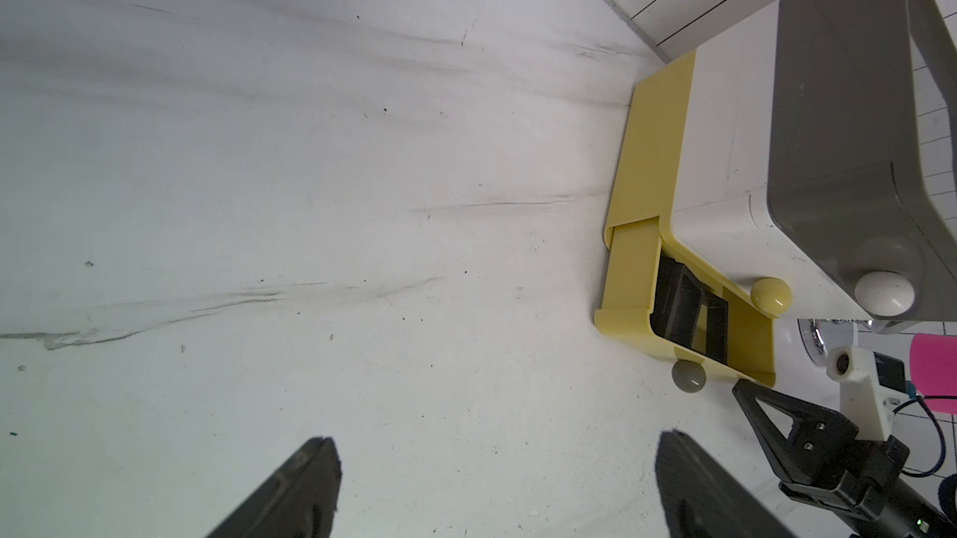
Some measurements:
How far from the tips of my gripper is the white knob near 883,292? In centimeters, please.
=> 30.6 centimeters
Would the yellow knob near 773,296 remain out ahead of the end effector after it moves 8 centimeters forward? Answer yes or no.
=> yes
In image terms, is the yellow knob near 773,296 left of the end effector? Answer yes or no.
=> no
